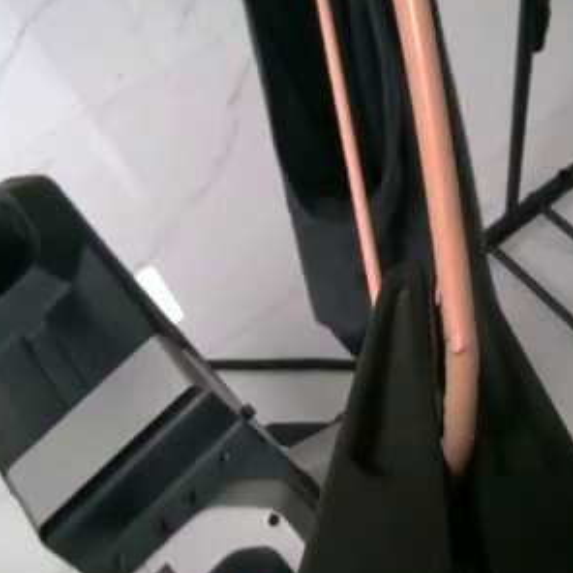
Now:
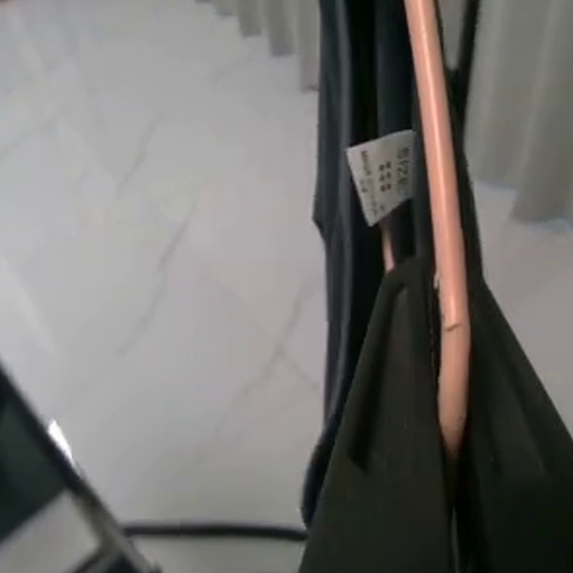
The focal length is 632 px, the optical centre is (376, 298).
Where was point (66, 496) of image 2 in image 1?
[157, 339]
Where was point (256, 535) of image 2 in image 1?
[345, 368]
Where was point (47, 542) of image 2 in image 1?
[141, 381]
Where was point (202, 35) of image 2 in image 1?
out of view
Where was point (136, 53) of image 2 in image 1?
out of view
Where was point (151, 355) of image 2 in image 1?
[231, 196]
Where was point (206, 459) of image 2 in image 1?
[292, 298]
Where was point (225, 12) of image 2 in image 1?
out of view
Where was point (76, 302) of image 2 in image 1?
[153, 147]
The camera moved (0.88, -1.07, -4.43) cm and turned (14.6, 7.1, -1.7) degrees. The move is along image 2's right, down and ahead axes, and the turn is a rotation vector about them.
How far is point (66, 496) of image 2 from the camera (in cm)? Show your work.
Match in image 1: (157, 339)
Lens distortion: small
Corrected for the turn = (157, 339) rotated by (-14.6, -7.1, 1.7) degrees = (46, 506)
Parallax in x = 46 - 66 = -20 px
Pixels from centre = 46 - 376 = -330 px
Depth = (focal length * move right - pixels from centre * move ahead) / parallax = (632 * 0.88 - (-330) * (-4.43)) / (-20) = (556.16 - 1461.9) / (-20) = -905.74 / (-20) = 45.3 cm
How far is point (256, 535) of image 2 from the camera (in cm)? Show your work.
Match in image 1: (345, 368)
Lens distortion: small
Corrected for the turn = (345, 368) rotated by (-14.6, -7.1, 1.7) degrees = (256, 540)
Parallax in y = 540 - 535 = 5 px, too small to triangulate
Depth by eye: about 116.1 cm
